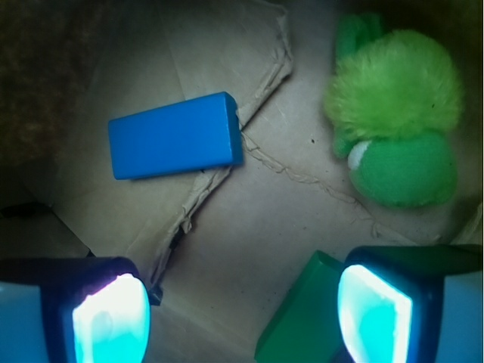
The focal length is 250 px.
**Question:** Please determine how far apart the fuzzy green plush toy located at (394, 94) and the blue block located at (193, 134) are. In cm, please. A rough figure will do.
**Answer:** About 8 cm.

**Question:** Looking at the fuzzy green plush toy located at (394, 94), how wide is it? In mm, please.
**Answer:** About 47 mm.

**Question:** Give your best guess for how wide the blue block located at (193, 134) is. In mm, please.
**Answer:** About 31 mm.

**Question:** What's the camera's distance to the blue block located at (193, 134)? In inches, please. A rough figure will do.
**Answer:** About 4 in.

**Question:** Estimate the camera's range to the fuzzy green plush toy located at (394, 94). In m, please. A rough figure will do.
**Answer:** About 0.08 m.

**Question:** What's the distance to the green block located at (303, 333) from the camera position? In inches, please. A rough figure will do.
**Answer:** About 4 in.

